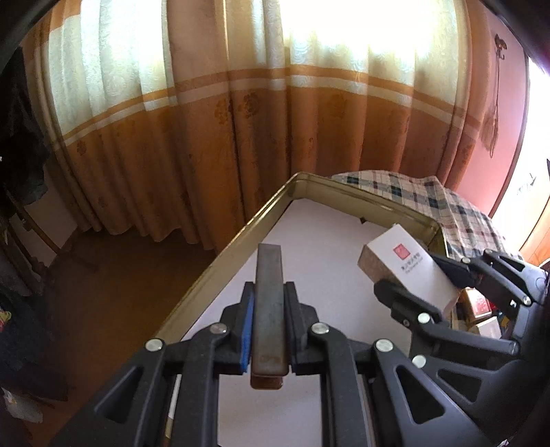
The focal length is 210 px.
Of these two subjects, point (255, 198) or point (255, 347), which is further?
point (255, 198)

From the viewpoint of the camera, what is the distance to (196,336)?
0.236 feet

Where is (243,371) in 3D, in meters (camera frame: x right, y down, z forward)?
(-0.009, 0.051, 0.066)

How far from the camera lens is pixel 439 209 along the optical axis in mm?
281

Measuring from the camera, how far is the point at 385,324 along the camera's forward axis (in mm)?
157

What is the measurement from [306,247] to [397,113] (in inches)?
20.44

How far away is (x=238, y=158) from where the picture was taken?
65.2cm

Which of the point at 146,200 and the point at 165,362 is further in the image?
the point at 146,200

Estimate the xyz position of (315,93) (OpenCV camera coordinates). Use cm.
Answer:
(12.7, -38.7, 46.6)

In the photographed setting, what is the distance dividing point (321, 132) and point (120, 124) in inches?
29.17

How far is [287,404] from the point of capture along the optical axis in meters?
0.117

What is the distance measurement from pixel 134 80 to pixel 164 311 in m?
0.938

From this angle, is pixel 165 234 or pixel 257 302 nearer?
pixel 257 302

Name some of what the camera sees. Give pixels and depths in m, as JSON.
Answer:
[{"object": "gold tray", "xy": [219, 261], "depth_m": 0.163}, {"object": "thin brown bar", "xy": [267, 309], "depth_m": 0.099}]

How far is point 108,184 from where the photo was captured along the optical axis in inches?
32.55

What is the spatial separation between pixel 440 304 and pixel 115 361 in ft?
3.536

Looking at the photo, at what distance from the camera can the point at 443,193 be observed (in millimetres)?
291

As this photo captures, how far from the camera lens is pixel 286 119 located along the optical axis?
0.527m
